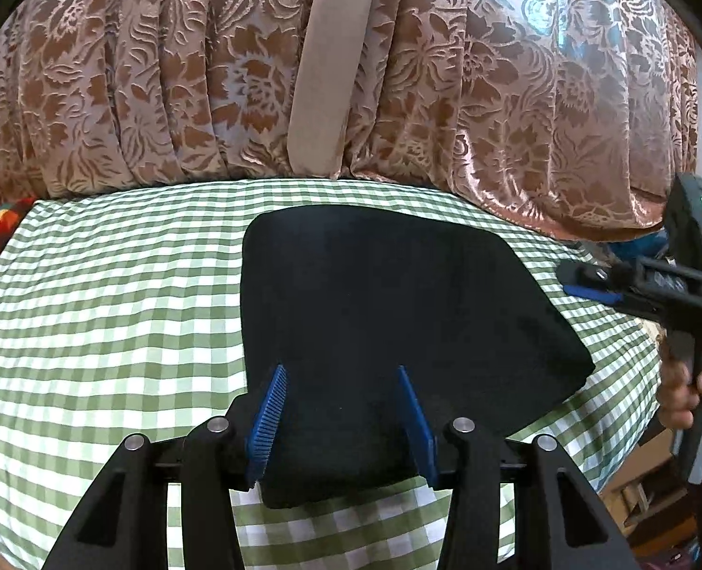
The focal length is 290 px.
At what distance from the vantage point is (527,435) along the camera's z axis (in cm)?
19.7

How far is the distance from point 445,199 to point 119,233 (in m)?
0.564

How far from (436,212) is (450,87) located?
22.7cm

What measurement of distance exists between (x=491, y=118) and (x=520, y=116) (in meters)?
0.060

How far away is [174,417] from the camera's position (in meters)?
0.162

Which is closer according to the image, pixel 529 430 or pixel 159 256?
pixel 529 430

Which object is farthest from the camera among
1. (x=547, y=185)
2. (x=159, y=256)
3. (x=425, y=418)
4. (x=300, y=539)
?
(x=547, y=185)

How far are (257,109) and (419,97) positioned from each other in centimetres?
26.6

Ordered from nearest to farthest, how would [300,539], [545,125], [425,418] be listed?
[425,418]
[300,539]
[545,125]

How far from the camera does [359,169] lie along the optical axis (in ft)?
1.743

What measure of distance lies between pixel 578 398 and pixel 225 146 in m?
0.611

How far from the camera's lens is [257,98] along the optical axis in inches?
14.38

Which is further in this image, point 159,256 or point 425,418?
point 159,256

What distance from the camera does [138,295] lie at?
0.769 ft

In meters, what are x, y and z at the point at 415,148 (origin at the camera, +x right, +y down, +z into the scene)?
(0.122, -0.258, 0.496)

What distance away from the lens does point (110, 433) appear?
134 millimetres

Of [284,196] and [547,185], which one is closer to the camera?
[284,196]

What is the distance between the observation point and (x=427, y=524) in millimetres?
137

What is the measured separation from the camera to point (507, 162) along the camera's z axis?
487mm

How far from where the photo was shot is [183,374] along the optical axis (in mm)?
191

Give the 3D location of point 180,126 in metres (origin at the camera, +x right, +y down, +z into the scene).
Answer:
(-0.264, -0.254, 0.349)

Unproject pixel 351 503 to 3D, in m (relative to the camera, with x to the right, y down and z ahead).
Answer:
(0.001, 0.136, 0.144)

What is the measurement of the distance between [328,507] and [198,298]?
211 mm
